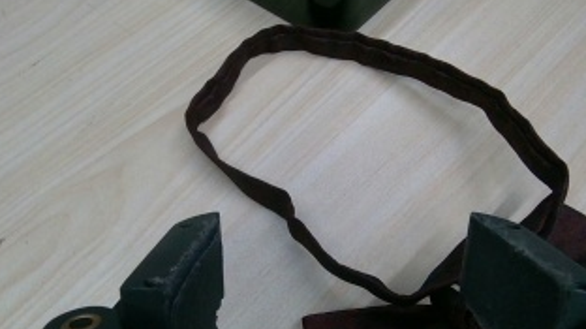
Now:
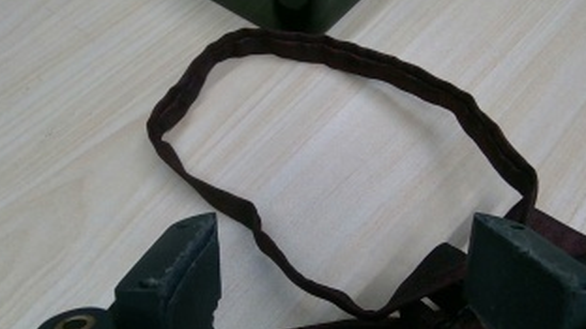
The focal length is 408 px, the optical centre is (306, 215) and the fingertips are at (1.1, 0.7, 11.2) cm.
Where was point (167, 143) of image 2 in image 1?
[202, 133]
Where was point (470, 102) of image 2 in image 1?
[500, 98]
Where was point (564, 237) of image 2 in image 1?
out of view
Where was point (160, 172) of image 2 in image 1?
[197, 160]
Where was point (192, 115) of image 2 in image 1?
[226, 107]
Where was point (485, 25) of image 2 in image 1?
[515, 24]
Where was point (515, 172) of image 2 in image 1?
[546, 166]
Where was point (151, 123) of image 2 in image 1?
[188, 113]
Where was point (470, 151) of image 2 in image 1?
[499, 147]
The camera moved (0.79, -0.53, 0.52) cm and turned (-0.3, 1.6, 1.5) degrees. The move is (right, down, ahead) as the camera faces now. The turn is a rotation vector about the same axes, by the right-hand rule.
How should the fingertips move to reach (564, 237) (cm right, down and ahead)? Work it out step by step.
Same point in image 1: out of view, so can't triangulate
Estimated depth ≈ 14.1 cm
Right of the camera = (x - centre x) × depth / focal length = (564 - 306) × 14.1 / 408 = 8.9 cm
Down from the camera = (y - centre y) × depth / focal length = (237 - 215) × 14.1 / 408 = 0.8 cm
From the fingertips = (right, down, depth) - fingertips = (8.9, 0.8, 14.1) - (1.1, 0.7, 11.2) = (7.8, 0.1, 2.9) cm
Between the fingers? no
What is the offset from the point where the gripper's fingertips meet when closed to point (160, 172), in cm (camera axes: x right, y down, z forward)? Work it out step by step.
Same point in image 1: (197, 160)
Lens distortion: small
Corrected for the turn = (197, 160) rotated by (0.3, -1.6, -1.5) degrees = (183, 160)
Shift in x = 183 - 160 = 23 px
Pixels from centre = 183 - 306 = -123 px
Depth = (focal length × move right - pixels from centre × move ahead) / shift = (408 × 0.79 - (-123) × 0.52) / 23 = (322.32 - (-63.96)) / 23 = 386.28 / 23 = 16.8 cm
Right of the camera = (x - centre x) × depth / focal length = (160 - 306) × 16.8 / 408 = -6.0 cm
Down from the camera = (y - centre y) × depth / focal length = (172 - 215) × 16.8 / 408 = -1.8 cm
From the fingertips = (right, down, depth) - fingertips = (-6.0, -1.8, 16.8) - (1.1, 0.7, 11.2) = (-7.1, -2.5, 5.6) cm
Between the fingers? no
